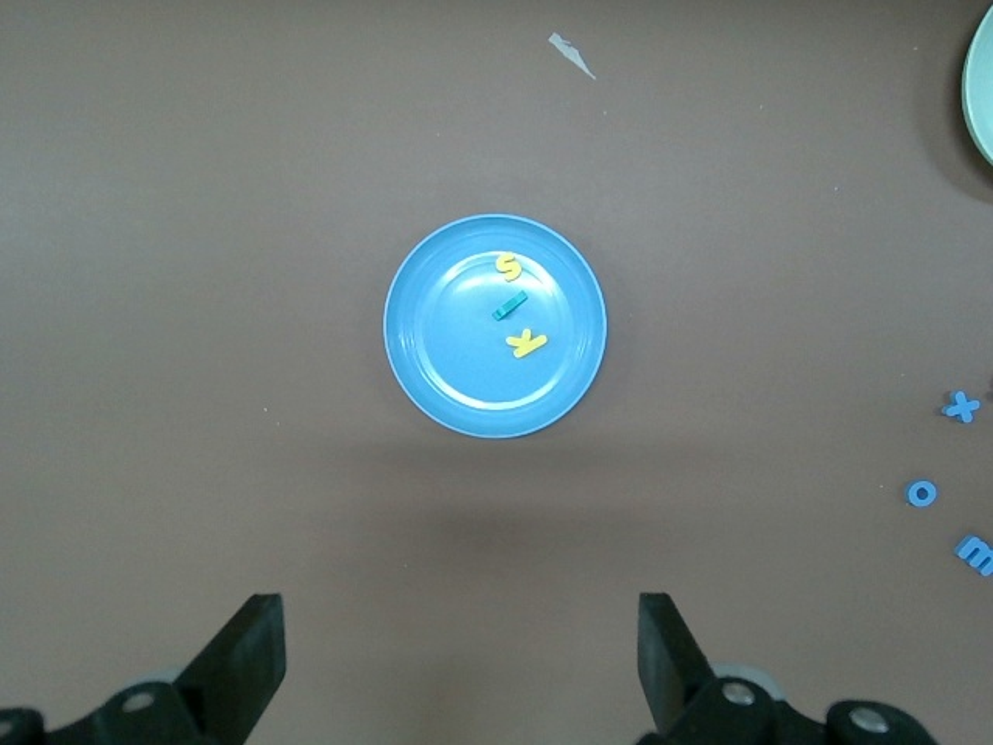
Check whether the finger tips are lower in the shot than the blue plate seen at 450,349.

Yes.

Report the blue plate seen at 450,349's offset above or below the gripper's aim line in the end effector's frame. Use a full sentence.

In end-effector coordinates, the vertical delta from the gripper's pointing axis to the blue plate seen at 450,349 is 5.5 cm up.

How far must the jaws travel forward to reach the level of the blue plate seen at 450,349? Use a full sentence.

To be level with the blue plate seen at 450,349, the gripper must still advance 39.4 cm.

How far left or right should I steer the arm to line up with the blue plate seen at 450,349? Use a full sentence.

The lateral offset of the blue plate seen at 450,349 from the gripper fingertips is 3.7 cm to the left.

